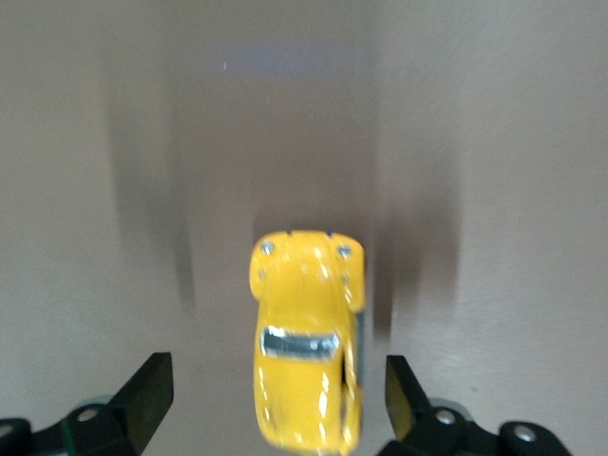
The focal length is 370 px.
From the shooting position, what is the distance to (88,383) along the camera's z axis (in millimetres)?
205

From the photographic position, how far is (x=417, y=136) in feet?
0.457

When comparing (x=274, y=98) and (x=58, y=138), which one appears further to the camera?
(x=58, y=138)

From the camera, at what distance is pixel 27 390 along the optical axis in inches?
8.55

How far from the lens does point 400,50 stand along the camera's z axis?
0.134 meters

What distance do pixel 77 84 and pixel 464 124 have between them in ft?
0.548

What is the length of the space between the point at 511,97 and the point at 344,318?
0.326 feet

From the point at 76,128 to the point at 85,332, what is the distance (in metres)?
0.107

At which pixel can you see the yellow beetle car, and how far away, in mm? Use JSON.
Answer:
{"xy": [306, 347], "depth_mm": 132}

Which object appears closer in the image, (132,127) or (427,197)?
(427,197)

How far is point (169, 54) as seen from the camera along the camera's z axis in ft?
0.501

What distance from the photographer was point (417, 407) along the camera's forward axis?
11.3cm

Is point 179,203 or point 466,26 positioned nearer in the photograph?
point 466,26

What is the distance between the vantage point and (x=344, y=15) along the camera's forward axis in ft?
0.443

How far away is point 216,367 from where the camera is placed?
18.4 cm

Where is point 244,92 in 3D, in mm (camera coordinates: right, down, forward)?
(-25, -56, 150)

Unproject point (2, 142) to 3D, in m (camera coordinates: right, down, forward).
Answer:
(-0.151, -0.043, 0.181)

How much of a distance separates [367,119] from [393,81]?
17 millimetres
